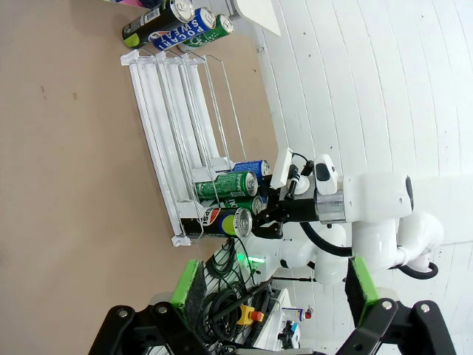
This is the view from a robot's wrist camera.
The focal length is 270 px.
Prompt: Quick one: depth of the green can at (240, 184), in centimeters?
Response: Approximately 50.8 cm.

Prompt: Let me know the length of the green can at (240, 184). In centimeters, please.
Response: Approximately 13.0 cm.

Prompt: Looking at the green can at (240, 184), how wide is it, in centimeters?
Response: About 4.6 cm, judging by the image.

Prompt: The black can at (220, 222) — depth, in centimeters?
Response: Depth: 47.2 cm.

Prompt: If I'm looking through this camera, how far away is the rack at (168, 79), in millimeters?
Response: Its depth is about 524 mm.

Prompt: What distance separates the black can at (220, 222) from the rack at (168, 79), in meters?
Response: roughly 0.313 m

